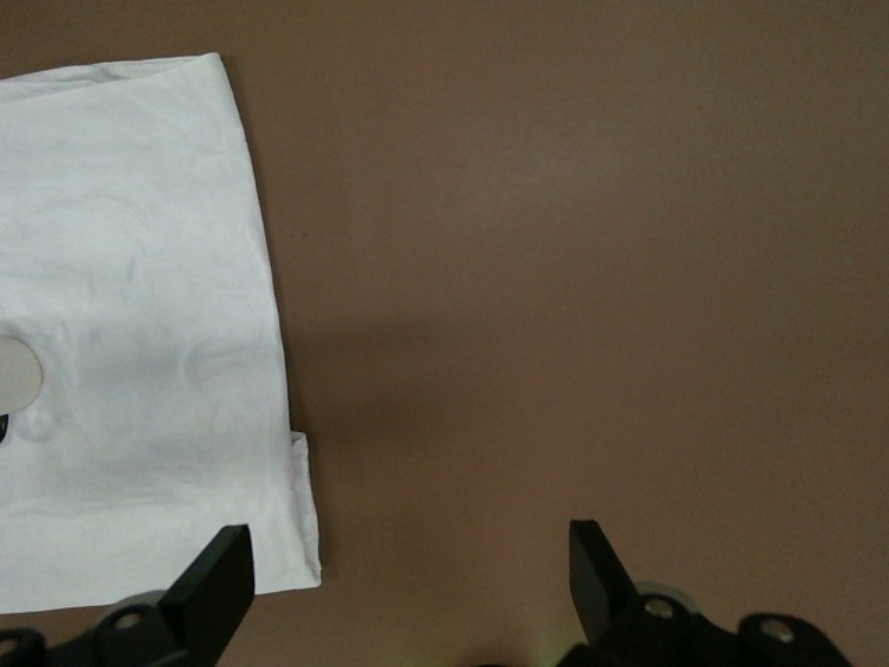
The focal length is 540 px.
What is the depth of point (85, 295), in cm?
58.7
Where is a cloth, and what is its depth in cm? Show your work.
Location: (153, 441)
Edge pixels: (22, 340), (278, 320)
Span in the image = √((278 − 22)² + (340 − 320)²) = 257 px
Actual span ≈ 28.5 cm
Depth = focal length × actual span / span in the image = 540 × 28.5 / 257 = 59.9 cm
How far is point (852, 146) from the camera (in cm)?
55.3
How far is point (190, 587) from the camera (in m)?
0.12
